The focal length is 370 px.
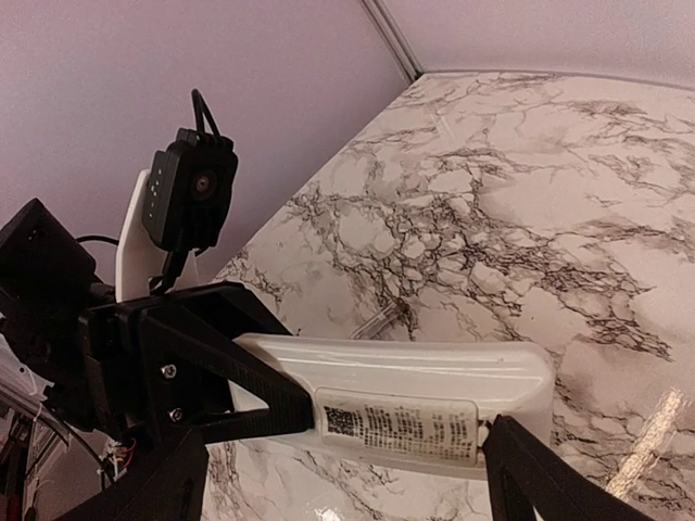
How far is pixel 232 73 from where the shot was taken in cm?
55.4

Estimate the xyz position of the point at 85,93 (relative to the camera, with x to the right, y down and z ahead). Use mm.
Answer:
(-389, -251, 444)

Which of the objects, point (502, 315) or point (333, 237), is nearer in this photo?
point (502, 315)

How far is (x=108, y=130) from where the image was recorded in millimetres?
483

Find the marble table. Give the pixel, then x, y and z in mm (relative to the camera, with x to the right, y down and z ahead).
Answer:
[521,185], at (183, -73, 340)

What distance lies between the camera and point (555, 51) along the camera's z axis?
424 millimetres

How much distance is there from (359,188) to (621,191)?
0.33 m

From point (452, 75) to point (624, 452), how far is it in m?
0.61

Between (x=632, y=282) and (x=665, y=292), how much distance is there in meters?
0.03

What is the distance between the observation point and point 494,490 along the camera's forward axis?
0.277 ft

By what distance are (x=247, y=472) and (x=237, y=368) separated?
238 millimetres

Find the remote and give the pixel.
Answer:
(434,375)

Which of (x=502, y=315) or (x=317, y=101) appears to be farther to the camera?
(x=317, y=101)

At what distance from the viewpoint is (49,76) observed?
1.320ft

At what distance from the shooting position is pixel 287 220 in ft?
1.84

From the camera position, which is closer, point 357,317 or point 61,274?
point 61,274

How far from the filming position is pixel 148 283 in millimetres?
168

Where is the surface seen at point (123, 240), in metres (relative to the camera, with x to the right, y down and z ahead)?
(-0.103, -0.008, 0.158)

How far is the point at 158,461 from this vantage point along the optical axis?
69 millimetres
